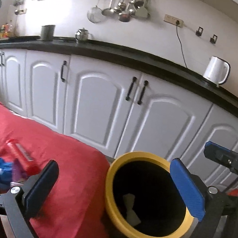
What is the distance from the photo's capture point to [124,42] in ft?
3.553

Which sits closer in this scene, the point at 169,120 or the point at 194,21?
the point at 169,120

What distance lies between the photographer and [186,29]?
0.872m

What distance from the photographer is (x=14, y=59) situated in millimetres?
771

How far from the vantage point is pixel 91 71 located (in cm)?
68.8

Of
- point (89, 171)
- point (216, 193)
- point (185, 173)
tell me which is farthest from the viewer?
point (89, 171)

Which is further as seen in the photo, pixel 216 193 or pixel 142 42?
pixel 142 42

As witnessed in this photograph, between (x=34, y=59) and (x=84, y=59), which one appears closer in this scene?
(x=84, y=59)

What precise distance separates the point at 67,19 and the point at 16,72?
75.4 cm

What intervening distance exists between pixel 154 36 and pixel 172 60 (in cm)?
26.0

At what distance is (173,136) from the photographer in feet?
2.396

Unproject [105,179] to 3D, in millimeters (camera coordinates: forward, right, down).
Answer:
(276, -30, 130)

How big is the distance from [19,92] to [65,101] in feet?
1.652

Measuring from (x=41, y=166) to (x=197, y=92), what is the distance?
2.210 ft

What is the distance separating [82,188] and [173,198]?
31.5cm

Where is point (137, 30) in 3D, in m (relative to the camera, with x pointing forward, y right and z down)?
(1.003, 0.164, -0.764)

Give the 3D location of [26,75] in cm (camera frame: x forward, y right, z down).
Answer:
(80.8, -67.8, -33.1)

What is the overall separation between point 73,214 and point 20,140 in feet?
0.652

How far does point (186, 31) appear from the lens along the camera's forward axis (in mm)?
885

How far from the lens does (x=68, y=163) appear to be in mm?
252

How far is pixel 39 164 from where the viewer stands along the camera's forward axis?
8.88 inches

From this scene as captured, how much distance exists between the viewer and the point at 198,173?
801 millimetres

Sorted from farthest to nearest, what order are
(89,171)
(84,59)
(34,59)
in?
(34,59) → (84,59) → (89,171)
